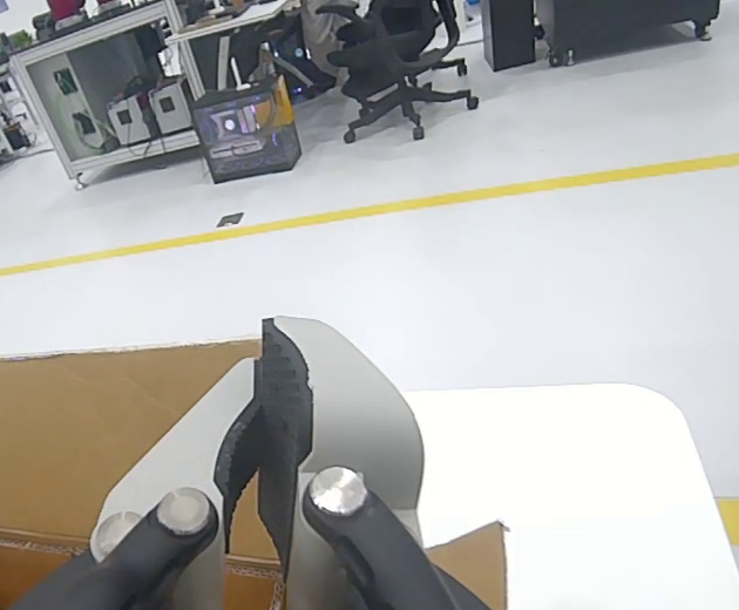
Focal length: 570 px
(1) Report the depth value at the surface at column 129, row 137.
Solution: 3.39 m
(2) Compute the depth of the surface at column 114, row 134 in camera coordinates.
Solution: 3.42 m
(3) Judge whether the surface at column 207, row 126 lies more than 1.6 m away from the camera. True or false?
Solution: true
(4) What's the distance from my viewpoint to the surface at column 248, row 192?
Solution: 2.84 m
